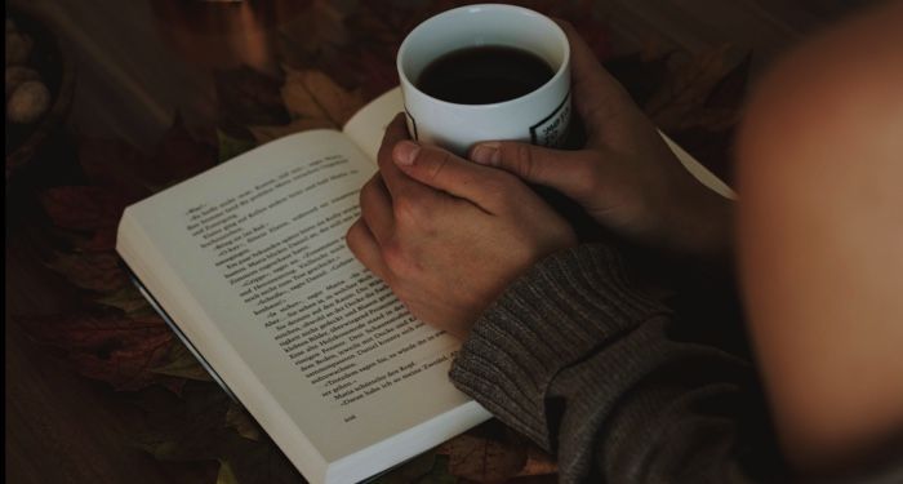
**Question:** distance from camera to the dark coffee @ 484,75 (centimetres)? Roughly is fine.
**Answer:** I'd estimate 88 cm.

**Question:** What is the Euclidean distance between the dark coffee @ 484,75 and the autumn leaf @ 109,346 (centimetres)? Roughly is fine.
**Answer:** Somewhere around 23 cm.

